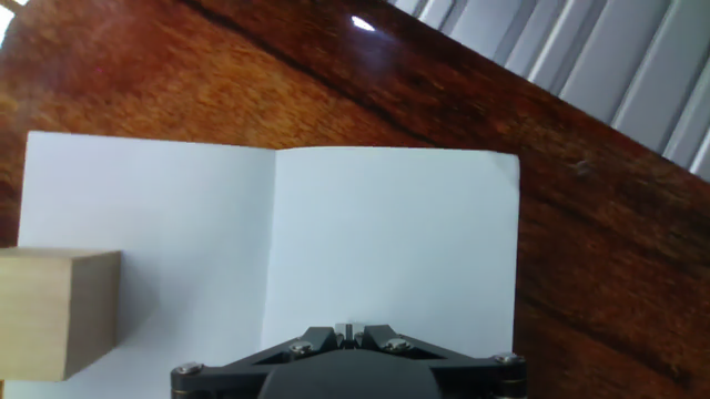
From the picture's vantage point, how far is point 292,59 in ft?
1.025

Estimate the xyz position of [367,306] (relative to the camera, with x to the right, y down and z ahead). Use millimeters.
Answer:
(5, 63, 283)

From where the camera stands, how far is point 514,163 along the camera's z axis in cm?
28.6

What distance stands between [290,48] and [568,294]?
9.19 inches

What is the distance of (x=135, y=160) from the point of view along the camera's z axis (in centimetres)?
30.6

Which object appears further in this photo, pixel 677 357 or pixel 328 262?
pixel 677 357

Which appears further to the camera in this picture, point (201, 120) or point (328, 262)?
point (201, 120)

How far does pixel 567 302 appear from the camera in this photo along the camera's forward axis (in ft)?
1.041

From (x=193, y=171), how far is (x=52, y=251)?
3.53 inches

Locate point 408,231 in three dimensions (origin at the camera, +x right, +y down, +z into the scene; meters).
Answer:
(0.028, 0.021, 0.283)

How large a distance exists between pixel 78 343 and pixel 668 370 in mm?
348

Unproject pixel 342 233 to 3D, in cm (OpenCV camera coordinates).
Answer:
(-0.9, 2.2, 28.7)

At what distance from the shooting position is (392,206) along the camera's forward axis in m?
0.284

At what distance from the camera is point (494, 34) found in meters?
0.320

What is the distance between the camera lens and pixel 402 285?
11.13 inches

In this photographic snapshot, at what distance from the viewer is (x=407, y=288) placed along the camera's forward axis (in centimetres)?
28.2

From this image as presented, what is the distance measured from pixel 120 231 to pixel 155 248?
24mm

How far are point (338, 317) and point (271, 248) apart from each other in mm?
61

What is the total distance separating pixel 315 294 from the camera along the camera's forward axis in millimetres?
290

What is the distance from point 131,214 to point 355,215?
0.137m
